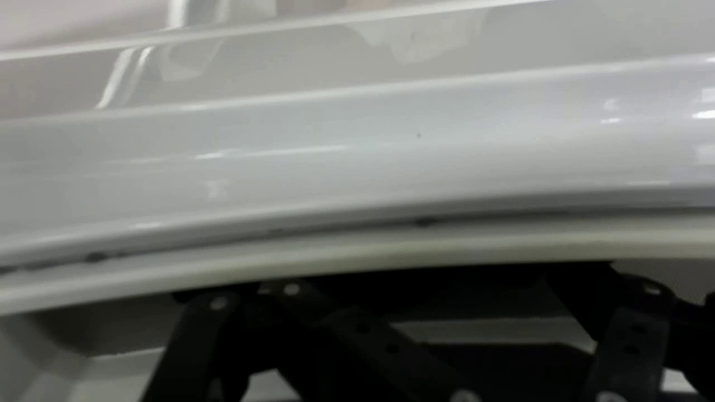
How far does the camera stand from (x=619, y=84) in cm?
10.9

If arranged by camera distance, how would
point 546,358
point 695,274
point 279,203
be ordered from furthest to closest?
point 695,274 > point 279,203 > point 546,358

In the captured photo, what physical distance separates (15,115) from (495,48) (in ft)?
0.494

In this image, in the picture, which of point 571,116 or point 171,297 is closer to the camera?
point 571,116

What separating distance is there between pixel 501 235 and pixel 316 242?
2.04 inches

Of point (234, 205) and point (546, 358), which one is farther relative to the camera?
point (234, 205)

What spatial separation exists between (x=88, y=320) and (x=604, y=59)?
0.197 metres

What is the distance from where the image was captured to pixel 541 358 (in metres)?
0.091

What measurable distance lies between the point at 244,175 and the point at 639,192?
105mm

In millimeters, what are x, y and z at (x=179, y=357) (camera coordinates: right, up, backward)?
(-39, -33, -88)

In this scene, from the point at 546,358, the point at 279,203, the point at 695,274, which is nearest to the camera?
the point at 546,358

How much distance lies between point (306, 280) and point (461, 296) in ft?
0.213

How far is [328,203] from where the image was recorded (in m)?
0.110

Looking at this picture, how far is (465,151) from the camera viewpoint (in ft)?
0.370

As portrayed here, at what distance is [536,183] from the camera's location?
0.106 meters

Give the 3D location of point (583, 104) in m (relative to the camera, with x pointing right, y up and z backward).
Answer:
(0.060, 0.026, -0.110)

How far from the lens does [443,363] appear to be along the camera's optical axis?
0.258 ft

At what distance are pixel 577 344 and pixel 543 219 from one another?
2.59 inches

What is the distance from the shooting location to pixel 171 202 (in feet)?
0.384

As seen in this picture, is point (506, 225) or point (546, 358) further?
point (506, 225)

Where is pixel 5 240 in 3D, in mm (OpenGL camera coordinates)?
(-99, -11, -115)

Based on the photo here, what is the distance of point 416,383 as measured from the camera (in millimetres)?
73

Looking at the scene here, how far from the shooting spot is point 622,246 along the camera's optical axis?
11.0 centimetres
